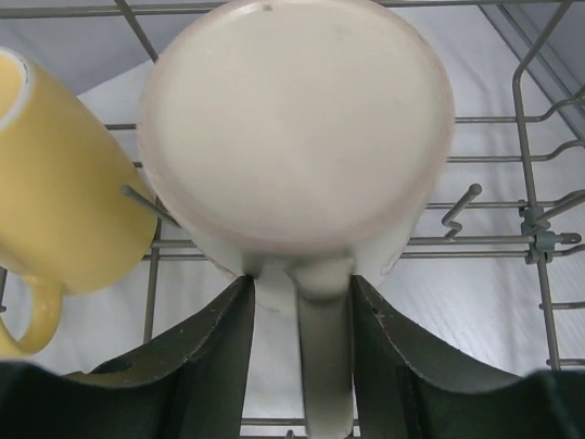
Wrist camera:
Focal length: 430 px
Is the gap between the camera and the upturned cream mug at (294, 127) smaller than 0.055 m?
No.

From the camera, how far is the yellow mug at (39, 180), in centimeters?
16 cm.

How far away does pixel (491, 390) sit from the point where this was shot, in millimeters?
40 mm.

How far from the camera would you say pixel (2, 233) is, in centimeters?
17 cm.

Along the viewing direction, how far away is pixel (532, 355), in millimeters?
239 mm.

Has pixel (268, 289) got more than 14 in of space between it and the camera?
No.

